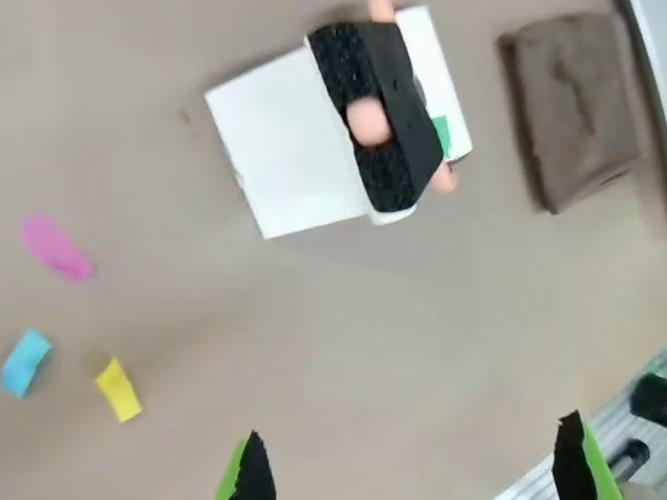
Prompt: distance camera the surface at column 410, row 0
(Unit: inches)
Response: 14.4

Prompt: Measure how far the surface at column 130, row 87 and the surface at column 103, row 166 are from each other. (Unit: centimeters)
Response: 5.2

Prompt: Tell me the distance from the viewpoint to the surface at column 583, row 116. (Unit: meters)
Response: 0.433

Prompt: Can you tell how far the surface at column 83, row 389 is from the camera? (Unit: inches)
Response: 12.2

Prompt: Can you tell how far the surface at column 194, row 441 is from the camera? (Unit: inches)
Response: 13.5

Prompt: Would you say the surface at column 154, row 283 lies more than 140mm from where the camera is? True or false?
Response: True.

